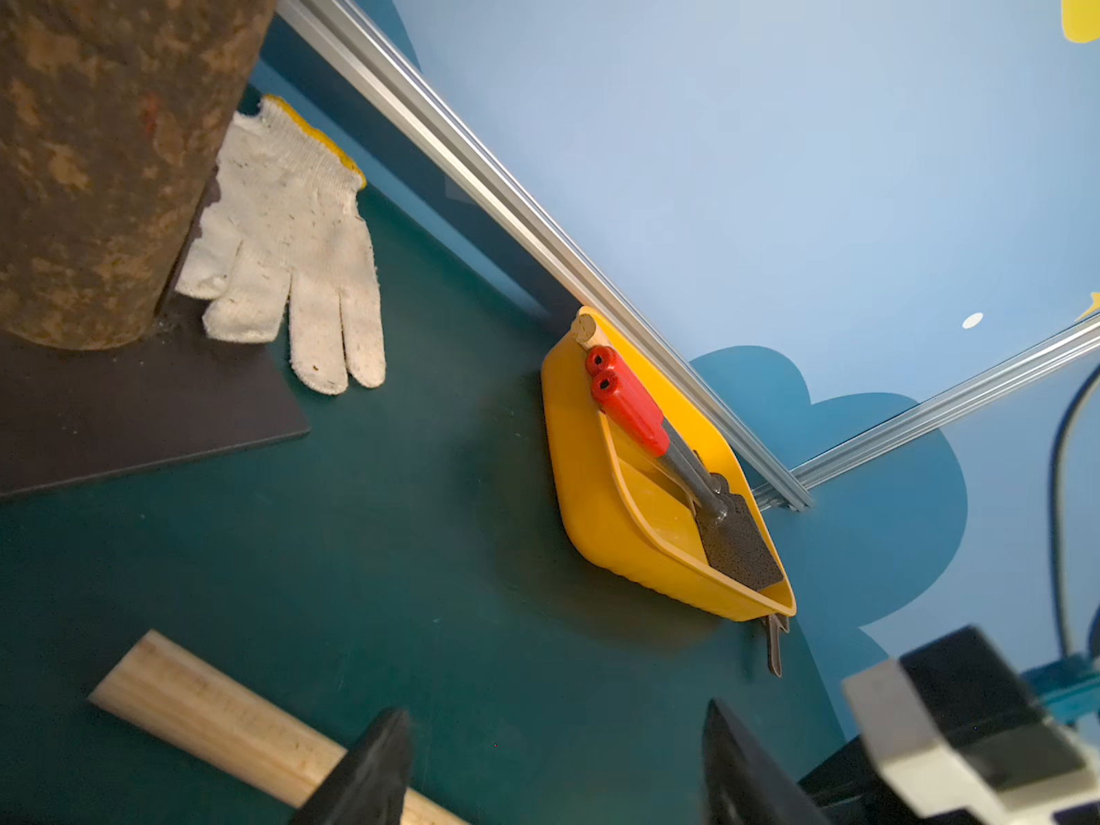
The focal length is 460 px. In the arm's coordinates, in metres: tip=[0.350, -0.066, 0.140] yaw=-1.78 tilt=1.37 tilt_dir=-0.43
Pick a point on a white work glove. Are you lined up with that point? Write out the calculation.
White work glove: pixel (282, 245)
Spot straight below the gripper: (304, 796)
Offset right in the picture ~ -0.104 m
Offset up in the picture ~ 0.229 m
Picture right, in the arm's axes = (cos(yaw), sin(yaw)) = (cos(-1.78), sin(-1.78)) = (-0.208, -0.978)
Picture up, in the arm's axes = (-sin(yaw), cos(yaw)) = (0.978, -0.208)
Move = offset right * picture right + offset up * picture up = -0.104 * (-0.208, -0.978) + 0.229 * (0.978, -0.208) = (0.246, 0.054) m
Target = tip + move = (0.350, -0.066) + (0.246, 0.054) = (0.596, -0.012) m
Distance to move = sqrt(0.246**2 + 0.054**2) = 0.252 m
Lined up (within 0.02 m)? 0.252 >= 0.02, so no
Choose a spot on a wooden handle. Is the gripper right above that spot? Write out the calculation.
Wooden handle: pixel (162, 689)
Spot straight below the gripper: (304, 796)
Offset right in the picture ~ -0.051 m
Offset up in the picture ~ 0.017 m
Picture right, in the arm's axes = (cos(yaw), sin(yaw)) = (cos(-1.78), sin(-1.78)) = (-0.208, -0.978)
Picture up, in the arm's axes = (-sin(yaw), cos(yaw)) = (0.978, -0.208)
Move = offset right * picture right + offset up * picture up = -0.051 * (-0.208, -0.978) + 0.017 * (0.978, -0.208) = (0.027, 0.046) m
Target = tip + move = (0.350, -0.066) + (0.027, 0.046) = (0.377, -0.020) m
Distance to move = sqrt(0.027**2 + 0.046**2) = 0.053 m
Lined up (within 0.02 m)? 0.053 >= 0.02, so no
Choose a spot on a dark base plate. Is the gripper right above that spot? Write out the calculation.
Dark base plate: pixel (25, 416)
Spot straight below the gripper: (304, 796)
Offset right in the picture ~ -0.122 m
Offset up in the picture ~ 0.082 m
Picture right, in the arm's axes = (cos(yaw), sin(yaw)) = (cos(-1.78), sin(-1.78)) = (-0.208, -0.978)
Picture up, in the arm's axes = (-sin(yaw), cos(yaw)) = (0.978, -0.208)
Move = offset right * picture right + offset up * picture up = -0.122 * (-0.208, -0.978) + 0.082 * (0.978, -0.208) = (0.106, 0.102) m
Target = tip + move = (0.350, -0.066) + (0.106, 0.102) = (0.456, 0.036) m
Distance to move = sqrt(0.106**2 + 0.102**2) = 0.147 m
Lined up (within 0.02 m)? 0.147 >= 0.02, so no
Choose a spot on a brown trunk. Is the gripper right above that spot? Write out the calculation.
Brown trunk: pixel (107, 84)
Spot straight below the gripper: (304, 796)
Offset right in the picture ~ -0.134 m
Offset up in the picture ~ 0.103 m
Picture right, in the arm's axes = (cos(yaw), sin(yaw)) = (cos(-1.78), sin(-1.78)) = (-0.208, -0.978)
Picture up, in the arm's axes = (-sin(yaw), cos(yaw)) = (0.978, -0.208)
Move = offset right * picture right + offset up * picture up = -0.134 * (-0.208, -0.978) + 0.103 * (0.978, -0.208) = (0.129, 0.110) m
Target = tip + move = (0.350, -0.066) + (0.129, 0.110) = (0.479, 0.044) m
Distance to move = sqrt(0.129**2 + 0.110**2) = 0.170 m
Lined up (within 0.02 m)? 0.170 >= 0.02, so no
